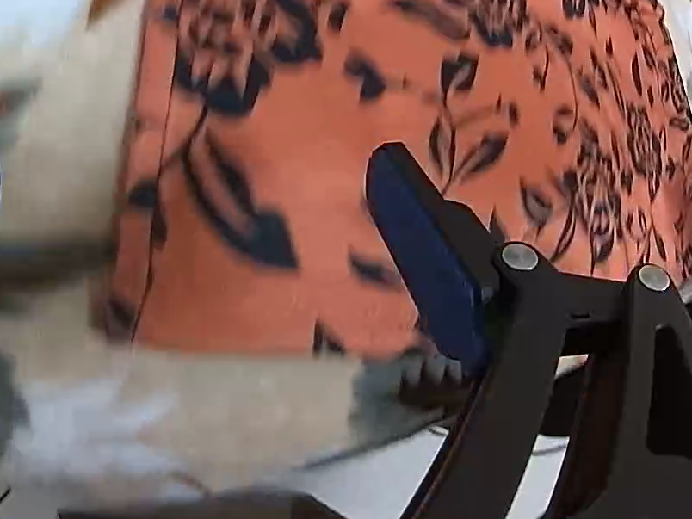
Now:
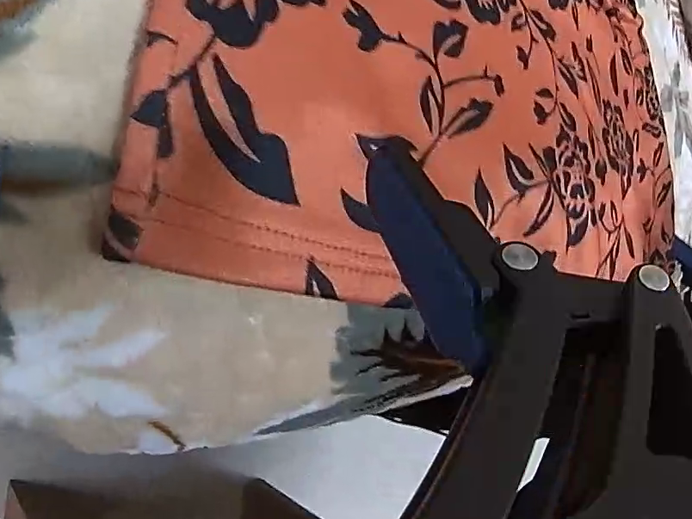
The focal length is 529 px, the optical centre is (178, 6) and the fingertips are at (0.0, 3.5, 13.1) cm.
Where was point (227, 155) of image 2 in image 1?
[225, 234]
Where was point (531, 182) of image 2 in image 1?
[551, 210]
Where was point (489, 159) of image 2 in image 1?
[505, 195]
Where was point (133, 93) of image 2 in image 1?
[124, 180]
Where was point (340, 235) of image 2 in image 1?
[348, 296]
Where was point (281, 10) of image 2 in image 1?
[276, 74]
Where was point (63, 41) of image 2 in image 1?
[49, 135]
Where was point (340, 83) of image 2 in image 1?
[342, 141]
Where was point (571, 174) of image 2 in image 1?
[594, 192]
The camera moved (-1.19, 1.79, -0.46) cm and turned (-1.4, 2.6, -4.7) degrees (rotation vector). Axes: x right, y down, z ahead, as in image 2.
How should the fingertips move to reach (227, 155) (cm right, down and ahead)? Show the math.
Same point in image 1: (225, 234)
Lens distortion: too large to triangulate
Depth ≈ 14.1 cm
Right of the camera ≈ 1.4 cm
Down from the camera ≈ 4.1 cm
Offset = (right, down, depth) − fingertips = (1.4, 4.1, 14.1) − (0.0, 3.5, 13.1) = (1.4, 0.6, 1.0) cm
Would the fingertips close on that exact spot? maybe
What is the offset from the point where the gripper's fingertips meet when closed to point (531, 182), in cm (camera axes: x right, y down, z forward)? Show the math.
Same point in image 1: (551, 210)
Lens distortion: too large to triangulate
Depth ≈ 18.3 cm
Right of the camera ≈ 15.3 cm
Down from the camera ≈ 7.7 cm
Offset = (right, down, depth) − fingertips = (15.3, 7.7, 18.3) − (0.0, 3.5, 13.1) = (15.3, 4.2, 5.2) cm
Would the fingertips close on that exact spot? no
